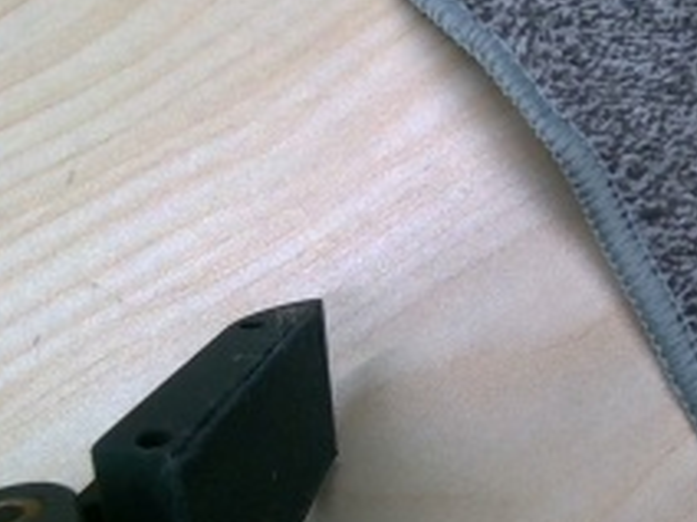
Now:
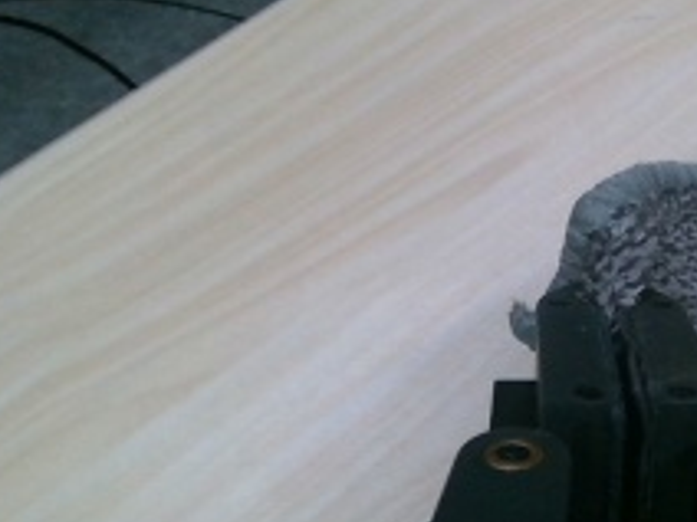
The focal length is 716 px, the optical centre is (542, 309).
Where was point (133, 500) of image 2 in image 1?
out of view
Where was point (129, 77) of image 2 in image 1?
out of view
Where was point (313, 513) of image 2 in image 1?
out of view
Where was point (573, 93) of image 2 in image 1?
out of view
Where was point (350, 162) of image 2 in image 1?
out of view
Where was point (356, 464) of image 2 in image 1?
out of view
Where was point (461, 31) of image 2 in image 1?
out of view
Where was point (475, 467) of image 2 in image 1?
on the gripper
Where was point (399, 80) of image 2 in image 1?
out of view
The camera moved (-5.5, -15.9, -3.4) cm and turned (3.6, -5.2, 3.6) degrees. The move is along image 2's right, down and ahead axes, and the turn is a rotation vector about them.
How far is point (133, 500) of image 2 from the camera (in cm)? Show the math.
In image 1: out of view, so can't triangulate
Estimated depth ≈ 20.7 cm
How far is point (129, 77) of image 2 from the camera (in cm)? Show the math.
In image 1: out of view, so can't triangulate
Estimated depth ≈ 112.3 cm
